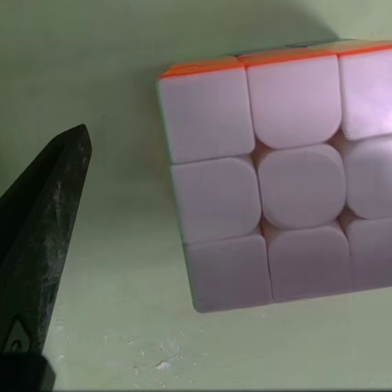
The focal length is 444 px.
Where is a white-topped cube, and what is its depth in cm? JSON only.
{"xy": [295, 180], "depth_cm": 9.5}
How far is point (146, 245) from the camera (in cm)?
15.9
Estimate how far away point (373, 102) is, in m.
0.092
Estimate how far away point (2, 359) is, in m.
0.060
